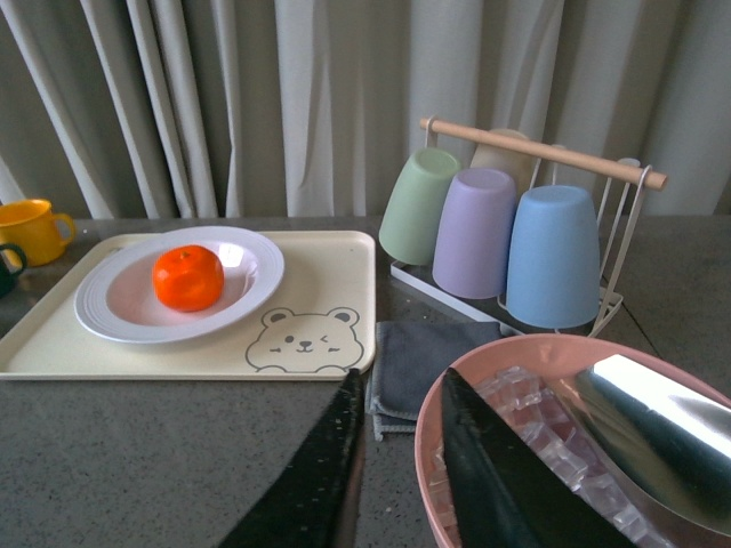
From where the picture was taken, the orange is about 47.1cm away.
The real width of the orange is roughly 7.1cm.
